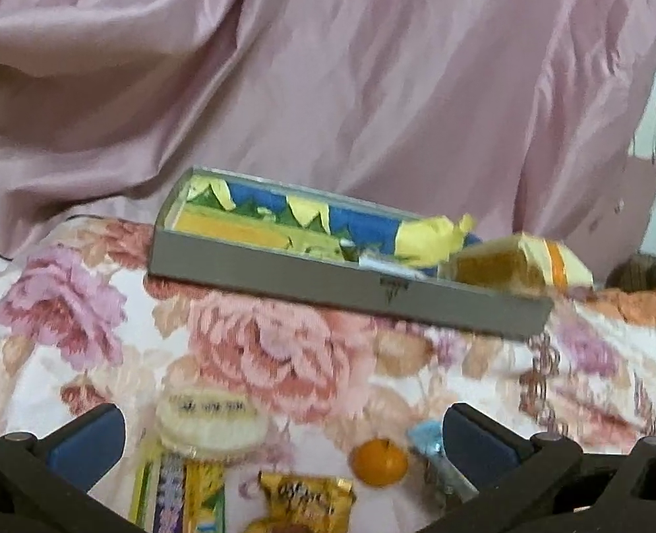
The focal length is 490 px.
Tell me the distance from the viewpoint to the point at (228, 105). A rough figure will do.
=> About 0.59m
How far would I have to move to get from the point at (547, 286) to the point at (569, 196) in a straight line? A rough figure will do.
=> About 0.47m
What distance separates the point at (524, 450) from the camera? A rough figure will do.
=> About 0.10m
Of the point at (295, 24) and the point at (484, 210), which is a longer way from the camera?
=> The point at (484, 210)
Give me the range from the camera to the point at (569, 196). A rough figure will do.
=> About 0.76m
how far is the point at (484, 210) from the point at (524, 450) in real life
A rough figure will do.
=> About 0.74m
